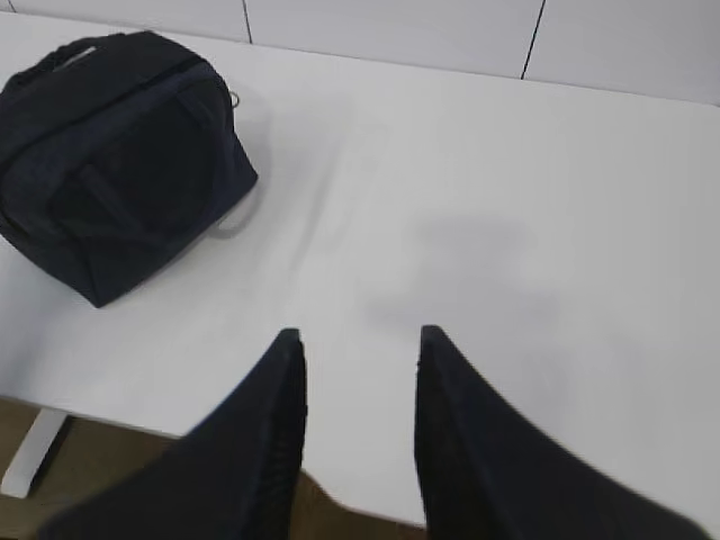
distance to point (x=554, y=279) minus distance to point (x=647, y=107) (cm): -15.3
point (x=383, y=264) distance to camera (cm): 58.9
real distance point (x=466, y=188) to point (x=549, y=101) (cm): 19.8
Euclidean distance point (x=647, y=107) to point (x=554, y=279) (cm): 31.8
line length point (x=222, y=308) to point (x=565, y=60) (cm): 54.1
